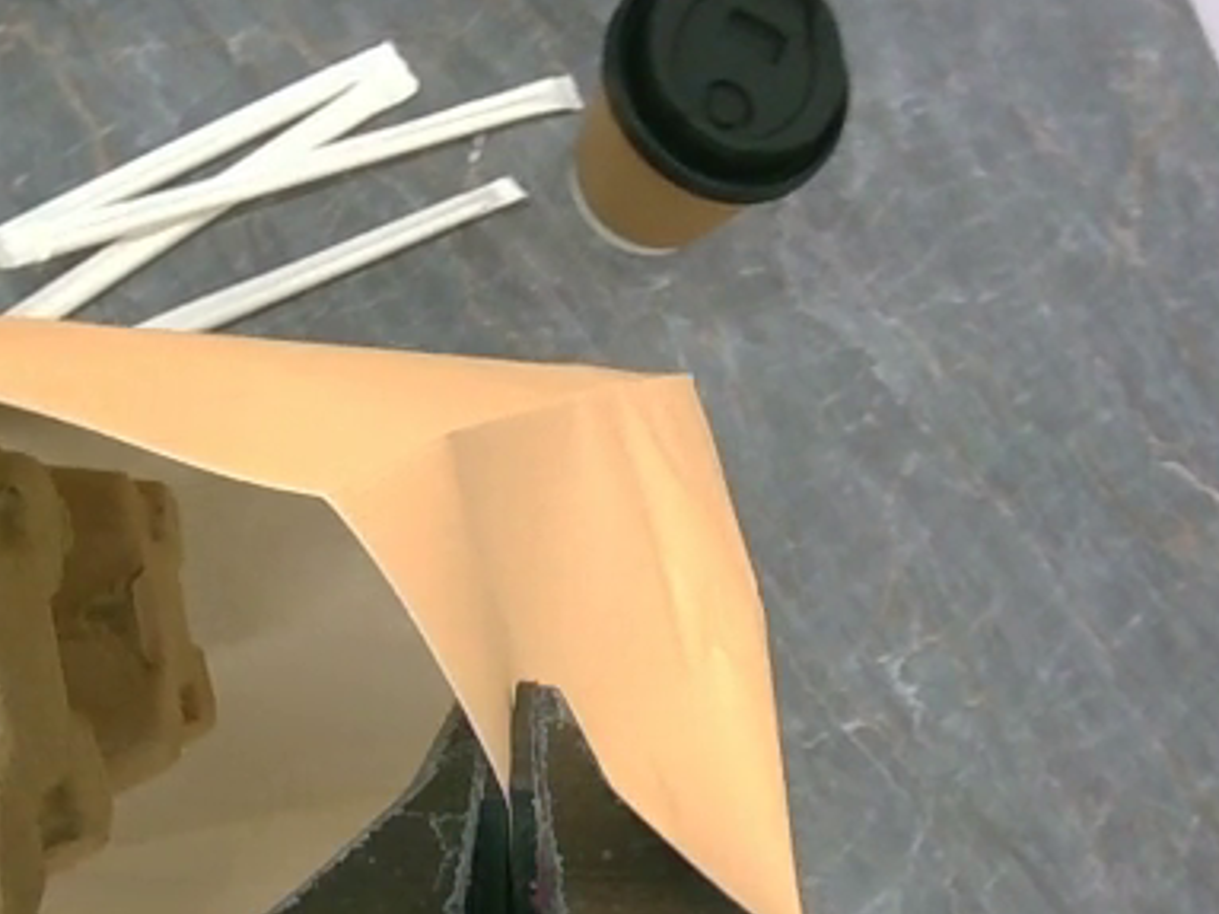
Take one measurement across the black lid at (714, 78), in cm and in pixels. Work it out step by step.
Actual size ~ 8.3 cm
Opposite edges: (606, 78), (848, 78)
Apparent size = 848 - 606 = 242 px
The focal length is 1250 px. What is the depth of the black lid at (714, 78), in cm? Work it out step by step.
Distance = focal length * actual size / apparent size = 1250 * 8.3 / 242 = 42.9 cm
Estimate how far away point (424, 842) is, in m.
0.09
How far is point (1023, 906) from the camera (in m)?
0.51
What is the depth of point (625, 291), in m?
0.50
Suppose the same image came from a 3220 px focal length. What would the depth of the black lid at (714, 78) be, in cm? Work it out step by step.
Distance = focal length * actual size / apparent size = 3220 * 8.3 / 242 = 110.4 cm
